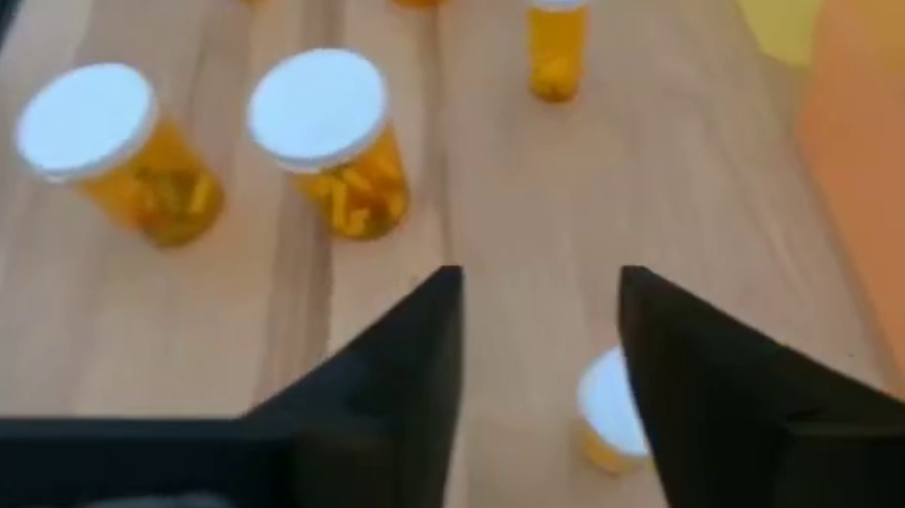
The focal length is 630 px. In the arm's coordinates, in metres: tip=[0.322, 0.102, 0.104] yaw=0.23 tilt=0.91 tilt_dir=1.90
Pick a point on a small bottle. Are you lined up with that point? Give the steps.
Small bottle: at (605, 412)
Where the gripper would land if lowered vertically: (555, 421)
Gap right in the image ~ 0.013 m
Gap up in the image ~ -0.009 m
Image right, in the arm's axes = (cos(yaw), sin(yaw)) = (cos(0.23), sin(0.23)) = (0.974, 0.228)
Image up, in the arm's axes = (-sin(yaw), cos(yaw)) = (-0.228, 0.974)
Move = gap right * image right + gap up * image up = 0.013 * (0.974, 0.228) + (-0.009) * (-0.228, 0.974) = (0.015, -0.006) m
Target = tip + move = (0.322, 0.102) + (0.015, -0.006) = (0.337, 0.096) m
Length of the move = sqrt(0.015**2 + (-0.006)**2) = 0.016 m
Lined up (within 0.02 m)? 0.016 < 0.02, so yes
